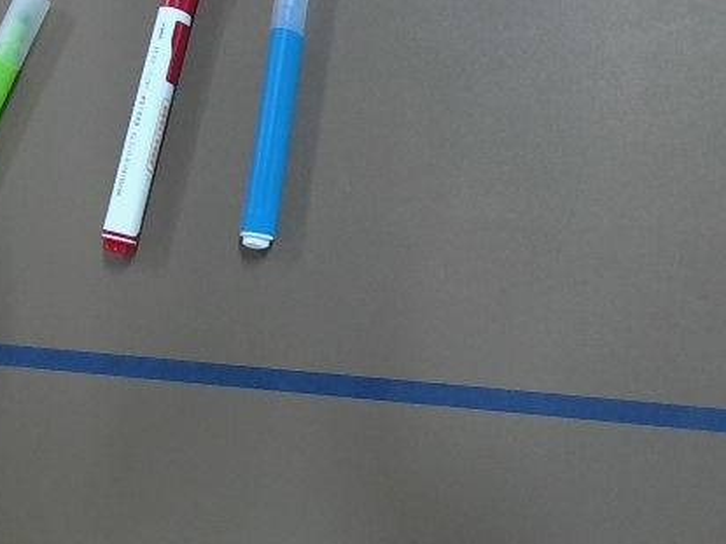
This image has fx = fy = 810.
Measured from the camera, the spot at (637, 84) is 35.7cm away.
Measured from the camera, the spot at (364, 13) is 37.3cm away.
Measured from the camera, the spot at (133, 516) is 36.5cm away.
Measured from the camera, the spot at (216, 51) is 38.0cm away.
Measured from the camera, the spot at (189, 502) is 36.2cm away.
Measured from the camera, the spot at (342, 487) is 35.6cm away.
